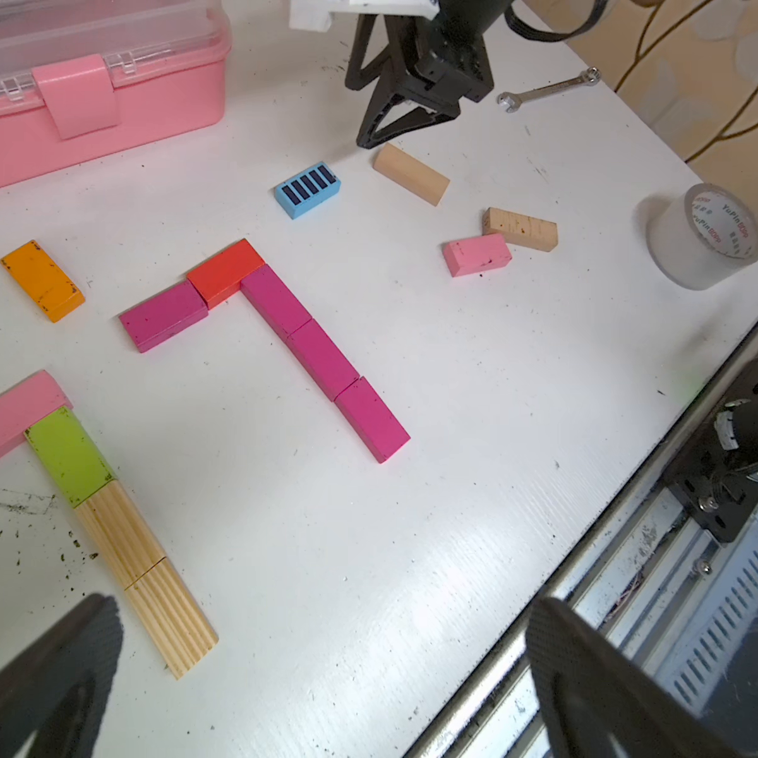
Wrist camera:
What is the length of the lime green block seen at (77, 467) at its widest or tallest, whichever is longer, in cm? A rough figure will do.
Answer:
It measures roughly 6 cm.
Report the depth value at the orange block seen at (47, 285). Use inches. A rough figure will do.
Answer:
Maybe 12 in.
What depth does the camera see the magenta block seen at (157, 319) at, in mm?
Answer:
About 320 mm from the camera.
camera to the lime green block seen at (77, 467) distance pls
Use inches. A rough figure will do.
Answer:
Its depth is about 11 in.
